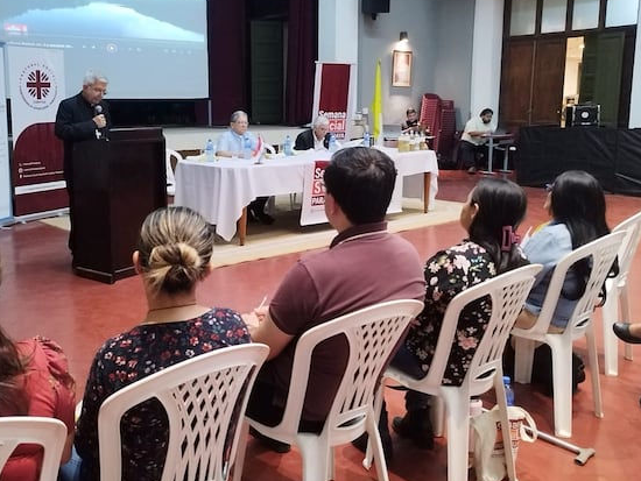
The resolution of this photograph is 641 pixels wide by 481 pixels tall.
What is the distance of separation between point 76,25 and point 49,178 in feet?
5.99

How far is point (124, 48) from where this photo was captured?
7.09 metres

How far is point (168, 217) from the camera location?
4.21ft

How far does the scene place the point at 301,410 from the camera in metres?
1.53

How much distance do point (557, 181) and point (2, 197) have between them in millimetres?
5018

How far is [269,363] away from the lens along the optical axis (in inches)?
63.0

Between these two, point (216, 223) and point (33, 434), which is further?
point (216, 223)

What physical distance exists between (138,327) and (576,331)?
1741 mm

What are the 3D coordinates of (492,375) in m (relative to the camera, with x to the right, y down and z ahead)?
(0.52, 0.41, 1.97)

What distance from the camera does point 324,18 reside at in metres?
9.29

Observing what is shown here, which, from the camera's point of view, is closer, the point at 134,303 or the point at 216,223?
the point at 134,303

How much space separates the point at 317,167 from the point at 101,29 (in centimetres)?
345

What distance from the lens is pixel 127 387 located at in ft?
3.38

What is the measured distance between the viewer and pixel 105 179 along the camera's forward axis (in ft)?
12.3

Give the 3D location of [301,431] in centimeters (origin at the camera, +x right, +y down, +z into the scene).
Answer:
(-5, 47, 156)

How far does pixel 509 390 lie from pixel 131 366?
5.14 feet

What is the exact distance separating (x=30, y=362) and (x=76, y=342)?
208 centimetres

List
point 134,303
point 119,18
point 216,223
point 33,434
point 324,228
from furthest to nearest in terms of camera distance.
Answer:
point 119,18 → point 324,228 → point 216,223 → point 134,303 → point 33,434

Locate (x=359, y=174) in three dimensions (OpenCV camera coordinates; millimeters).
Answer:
(100, -173, 1604)

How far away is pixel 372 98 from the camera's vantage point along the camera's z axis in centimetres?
991

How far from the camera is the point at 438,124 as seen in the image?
1068 centimetres

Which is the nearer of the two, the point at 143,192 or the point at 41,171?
the point at 143,192

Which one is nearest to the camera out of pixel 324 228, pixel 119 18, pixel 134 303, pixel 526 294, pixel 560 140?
pixel 526 294
